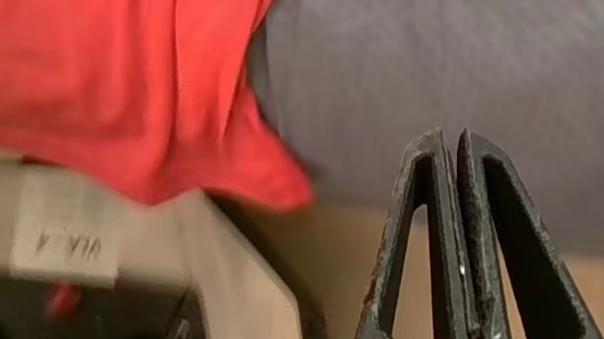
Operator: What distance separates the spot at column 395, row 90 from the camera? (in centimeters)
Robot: 28.9 cm
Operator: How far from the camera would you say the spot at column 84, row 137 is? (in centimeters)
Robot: 36.4 cm
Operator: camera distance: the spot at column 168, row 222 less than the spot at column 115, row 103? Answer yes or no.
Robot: no
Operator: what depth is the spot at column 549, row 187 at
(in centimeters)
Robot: 28.6 cm
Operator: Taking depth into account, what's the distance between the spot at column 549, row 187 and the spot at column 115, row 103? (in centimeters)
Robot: 21.9 cm
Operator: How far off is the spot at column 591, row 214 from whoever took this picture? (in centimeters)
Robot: 29.0 cm
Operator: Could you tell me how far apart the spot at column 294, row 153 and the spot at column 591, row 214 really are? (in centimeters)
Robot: 15.2 cm
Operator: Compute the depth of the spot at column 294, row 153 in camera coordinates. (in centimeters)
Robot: 33.1 cm
